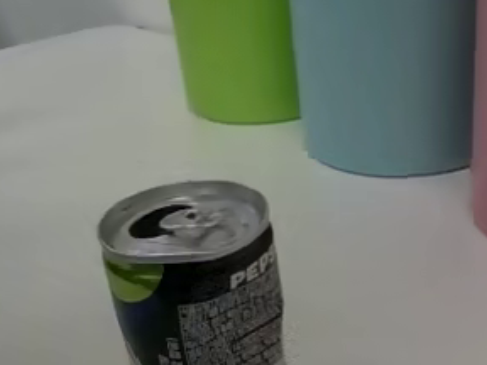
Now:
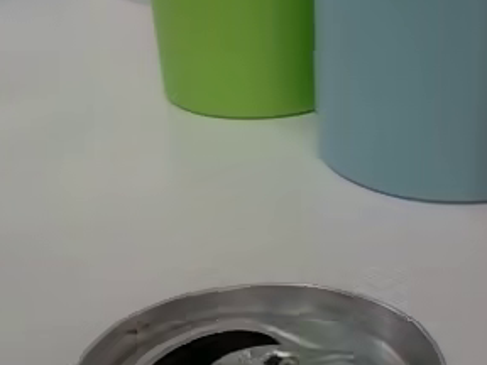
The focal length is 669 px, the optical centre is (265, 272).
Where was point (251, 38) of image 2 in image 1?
[251, 59]
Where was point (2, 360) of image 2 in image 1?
[63, 281]
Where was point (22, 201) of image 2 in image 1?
[76, 186]
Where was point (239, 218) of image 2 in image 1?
hidden
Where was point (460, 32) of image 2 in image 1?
[391, 48]
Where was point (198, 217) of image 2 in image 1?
hidden
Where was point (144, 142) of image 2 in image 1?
[169, 143]
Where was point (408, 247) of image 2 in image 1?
[358, 207]
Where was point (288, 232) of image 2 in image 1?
[271, 200]
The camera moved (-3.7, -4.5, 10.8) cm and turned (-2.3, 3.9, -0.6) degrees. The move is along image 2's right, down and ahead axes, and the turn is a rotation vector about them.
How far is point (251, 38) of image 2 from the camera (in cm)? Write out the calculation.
Match in image 1: (251, 59)
Lens distortion: small
With the camera's turn undone = (251, 59) rotated by (2.3, -3.9, 0.6) degrees = (207, 28)
Shift in x = 207 − 251 = -44 px
Pixels from centre = 207 − 265 = -58 px
Depth = (focal length × move right − pixels from centre × move ahead) / shift = (669 × (-3.7) − (-58) × 10.8) / (-44) = (-2475.3 − (-626.4)) / (-44) = -1848.9 / (-44) = 42.0 cm
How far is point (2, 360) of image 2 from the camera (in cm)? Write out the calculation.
Match in image 1: (63, 281)
Lens distortion: small
With the camera's turn undone = (63, 281) rotated by (2.3, -3.9, 0.6) degrees = (12, 252)
Shift in y = 252 − 360 = -108 px
Pixels from centre = 252 − 272 = -20 px
Depth = (focal length × move down − pixels from centre × move ahead) / shift = (669 × (-4.5) − (-20) × 10.8) / (-108) = (-3010.5 − (-216)) / (-108) = -2794.5 / (-108) = 25.9 cm
